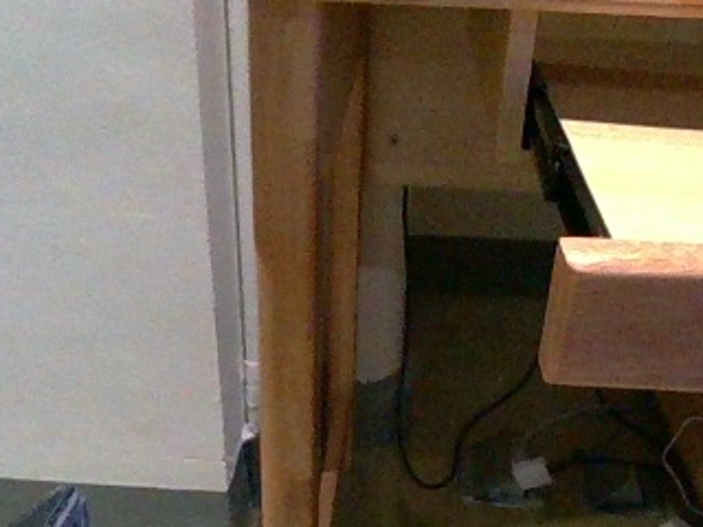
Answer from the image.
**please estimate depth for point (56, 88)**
30.9 in from the camera.

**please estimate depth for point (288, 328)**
Depth: 21.6 in.

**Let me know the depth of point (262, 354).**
The camera is 22.1 in from point (262, 354).

